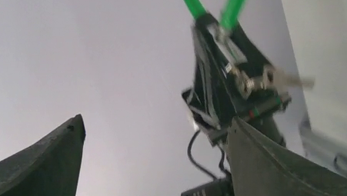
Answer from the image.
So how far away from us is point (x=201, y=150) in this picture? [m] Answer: 0.80 metres
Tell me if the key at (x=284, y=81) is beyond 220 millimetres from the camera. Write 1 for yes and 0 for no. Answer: 1
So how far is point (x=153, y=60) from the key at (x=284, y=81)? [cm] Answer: 51 centimetres
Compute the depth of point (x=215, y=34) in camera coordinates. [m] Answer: 0.27 metres
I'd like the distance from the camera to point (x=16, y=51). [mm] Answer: 743 millimetres
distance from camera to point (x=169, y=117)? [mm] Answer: 788 millimetres
